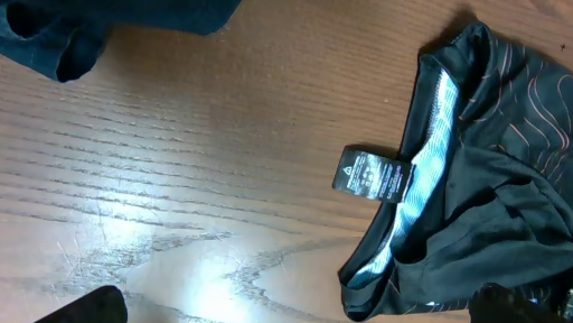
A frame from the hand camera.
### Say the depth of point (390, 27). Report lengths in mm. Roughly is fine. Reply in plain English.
The depth of point (390, 27) is 228 mm.

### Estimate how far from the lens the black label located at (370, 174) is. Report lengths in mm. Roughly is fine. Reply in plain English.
Relative to the camera, the black label located at (370, 174) sits at a depth of 244 mm.

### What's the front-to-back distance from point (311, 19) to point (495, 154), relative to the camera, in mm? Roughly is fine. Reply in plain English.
In this image, point (495, 154) is behind point (311, 19) by roughly 52 mm.

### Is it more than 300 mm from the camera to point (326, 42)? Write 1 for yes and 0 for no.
0

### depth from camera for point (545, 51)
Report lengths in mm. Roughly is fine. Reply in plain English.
Point (545, 51) has a depth from the camera of 267 mm.

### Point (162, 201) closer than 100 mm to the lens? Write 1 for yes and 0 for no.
0

